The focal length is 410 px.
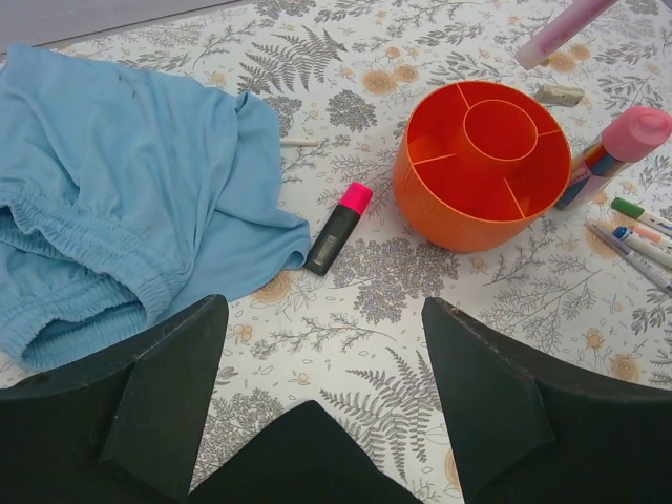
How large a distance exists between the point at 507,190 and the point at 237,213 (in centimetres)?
24.6

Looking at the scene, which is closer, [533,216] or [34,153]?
[533,216]

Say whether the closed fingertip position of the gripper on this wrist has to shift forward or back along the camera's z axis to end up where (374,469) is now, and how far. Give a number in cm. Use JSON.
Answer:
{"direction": "forward", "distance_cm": 17.9}

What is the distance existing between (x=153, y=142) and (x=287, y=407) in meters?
0.283

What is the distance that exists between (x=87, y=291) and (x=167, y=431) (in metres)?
0.301

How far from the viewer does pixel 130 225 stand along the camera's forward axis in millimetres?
359

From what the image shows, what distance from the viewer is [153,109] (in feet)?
1.395

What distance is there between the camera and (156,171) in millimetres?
398

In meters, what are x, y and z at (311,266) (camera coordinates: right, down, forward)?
(-0.016, 0.010, 0.393)

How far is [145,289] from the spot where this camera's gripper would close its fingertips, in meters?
0.237

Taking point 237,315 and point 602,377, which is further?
point 237,315

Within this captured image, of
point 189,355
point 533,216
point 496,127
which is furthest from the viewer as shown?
point 496,127

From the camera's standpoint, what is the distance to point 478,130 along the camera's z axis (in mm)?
376

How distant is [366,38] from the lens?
533mm

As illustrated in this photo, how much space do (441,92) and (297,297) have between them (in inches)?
9.25

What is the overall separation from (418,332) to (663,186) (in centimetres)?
36.6

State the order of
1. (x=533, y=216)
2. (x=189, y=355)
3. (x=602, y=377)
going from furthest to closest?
(x=533, y=216)
(x=189, y=355)
(x=602, y=377)

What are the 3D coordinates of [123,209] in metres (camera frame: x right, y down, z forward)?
(-0.186, -0.042, 0.373)

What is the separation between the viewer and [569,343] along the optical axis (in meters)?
0.399

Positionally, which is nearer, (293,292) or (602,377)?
(602,377)

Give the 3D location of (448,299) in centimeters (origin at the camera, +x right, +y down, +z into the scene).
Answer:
(11.9, 4.3, 40.4)

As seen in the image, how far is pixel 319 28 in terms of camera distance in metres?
0.530

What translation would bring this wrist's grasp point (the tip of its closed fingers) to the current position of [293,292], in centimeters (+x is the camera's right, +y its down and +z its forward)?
(-3.1, 1.7, 24.1)

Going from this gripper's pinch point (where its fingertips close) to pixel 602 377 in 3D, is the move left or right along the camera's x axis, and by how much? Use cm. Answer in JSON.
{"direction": "right", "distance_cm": 5.6}

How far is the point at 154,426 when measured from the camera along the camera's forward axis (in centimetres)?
8.9

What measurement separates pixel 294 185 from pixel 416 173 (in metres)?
0.141

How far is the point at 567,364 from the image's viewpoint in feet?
0.283
